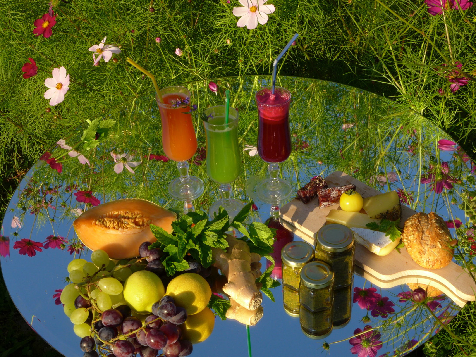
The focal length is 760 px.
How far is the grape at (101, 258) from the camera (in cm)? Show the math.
Opposite edges: (90, 258), (109, 258)
True size: about 2.7 cm
Size in pixels = 109 - 90 = 19 px
Depth = focal length * true size / size in pixels = 760 * 2.7 / 19 = 108.0 cm
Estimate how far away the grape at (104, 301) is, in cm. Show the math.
Opposite edges: (101, 291), (101, 311)
True size: about 2.8 cm
Size in pixels = 311 - 291 = 20 px
Depth = focal length * true size / size in pixels = 760 * 2.8 / 20 = 106.4 cm
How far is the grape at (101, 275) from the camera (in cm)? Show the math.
Opposite edges: (92, 278), (109, 272)
True size: about 2.5 cm
Size in pixels = sqrt((109 - 92)^2 + (278 - 272)^2) = 18 px
Depth = focal length * true size / size in pixels = 760 * 2.5 / 18 = 105.6 cm
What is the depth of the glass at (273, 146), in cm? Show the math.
Opposite edges: (276, 86), (277, 205)
True size: about 19.3 cm
Size in pixels = sqrt((277 - 276)^2 + (205 - 86)^2) = 119 px
Depth = focal length * true size / size in pixels = 760 * 19.3 / 119 = 123.3 cm
